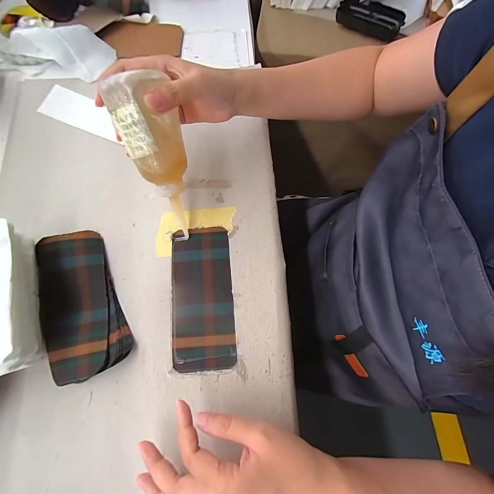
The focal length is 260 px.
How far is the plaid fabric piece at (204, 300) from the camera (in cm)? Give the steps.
Opposite edges: (202, 229), (204, 372)
Physical size ≈ 17.0 cm
Apparent size = √((204 − 202)² + (372 − 229)²) = 143 px
Depth = focal length × physical size ÷ apparent size = 260 × 17.0 ÷ 143 = 30.9 cm
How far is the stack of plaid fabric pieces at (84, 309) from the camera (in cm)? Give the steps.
Opposite edges: (62, 234), (95, 375)
Physical size ≈ 16.6 cm
Apparent size = √((95 − 62)² + (375 − 234)²) = 145 px
Depth = focal length × physical size ÷ apparent size = 260 × 16.6 ÷ 145 = 29.8 cm
